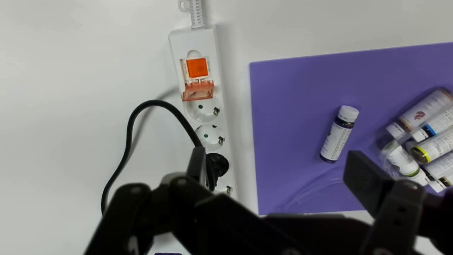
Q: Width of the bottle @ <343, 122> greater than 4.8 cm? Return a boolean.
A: false
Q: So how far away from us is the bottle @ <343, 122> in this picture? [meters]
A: 0.337 m
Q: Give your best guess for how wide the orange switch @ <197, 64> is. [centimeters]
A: 2.2 cm
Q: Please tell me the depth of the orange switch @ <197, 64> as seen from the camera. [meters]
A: 0.290 m
